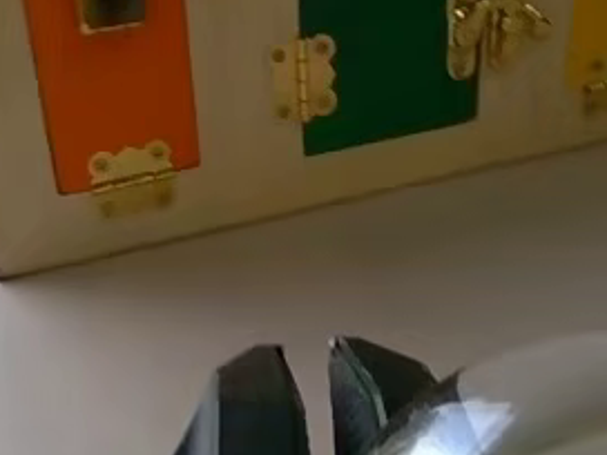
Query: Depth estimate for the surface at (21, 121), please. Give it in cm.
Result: It's roughly 25.8 centimeters from the lens.
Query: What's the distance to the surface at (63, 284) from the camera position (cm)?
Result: It's about 27.4 centimeters away.
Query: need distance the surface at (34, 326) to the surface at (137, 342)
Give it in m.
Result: About 0.034 meters, straight-line.
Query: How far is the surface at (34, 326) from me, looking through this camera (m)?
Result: 0.252 meters or so.
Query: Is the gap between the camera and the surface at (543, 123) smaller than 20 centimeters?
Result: no
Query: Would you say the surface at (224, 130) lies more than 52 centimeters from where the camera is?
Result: no
